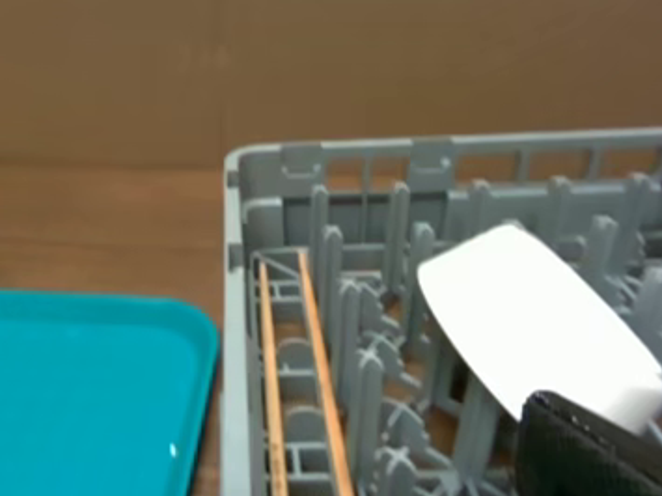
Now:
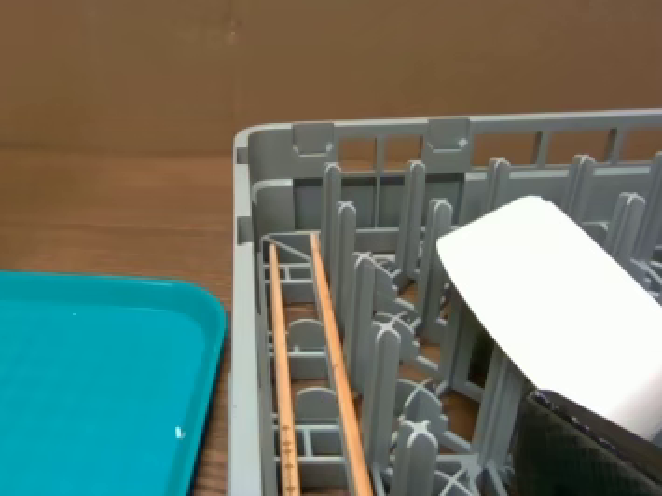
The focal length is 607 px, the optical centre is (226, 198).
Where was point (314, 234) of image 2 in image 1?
[302, 251]
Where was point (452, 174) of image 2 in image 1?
[435, 192]
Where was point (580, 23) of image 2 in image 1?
[561, 43]
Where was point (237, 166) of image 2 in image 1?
[228, 190]
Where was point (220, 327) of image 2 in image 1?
[213, 345]
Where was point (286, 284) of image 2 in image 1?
[276, 302]
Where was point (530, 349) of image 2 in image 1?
[504, 373]
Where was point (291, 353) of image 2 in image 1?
[281, 371]
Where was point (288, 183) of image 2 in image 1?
[277, 202]
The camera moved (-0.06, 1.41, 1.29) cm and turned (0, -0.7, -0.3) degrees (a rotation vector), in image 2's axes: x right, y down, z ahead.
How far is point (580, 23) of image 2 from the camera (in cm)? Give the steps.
Match in image 1: (561, 43)
Lens distortion: small
Corrected for the turn = (561, 43) rotated by (0, 0.7, 0.3) degrees = (572, 44)
Shift in y = 44 − 23 = 21 px
Pixels from centre = 44 − 198 = -154 px
Depth = (focal length × move down − pixels from centre × move ahead) ÷ shift = (607 × 1.41 − (-154) × 1.29) ÷ 21 = (855.87 − (-198.66)) ÷ 21 = 1054.53 ÷ 21 = 50.2 cm
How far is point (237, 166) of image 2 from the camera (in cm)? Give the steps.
Match in image 1: (228, 190)
Lens distortion: small
Corrected for the turn = (228, 190) rotated by (0, 0.7, 0.3) degrees = (235, 190)
Shift in y = 190 − 166 = 24 px
Pixels from centre = 190 − 198 = -8 px
Depth = (focal length × move down − pixels from centre × move ahead) ÷ shift = (607 × 1.41 − (-8) × 1.29) ÷ 24 = (855.87 − (-10.32)) ÷ 24 = 866.19 ÷ 24 = 36.1 cm
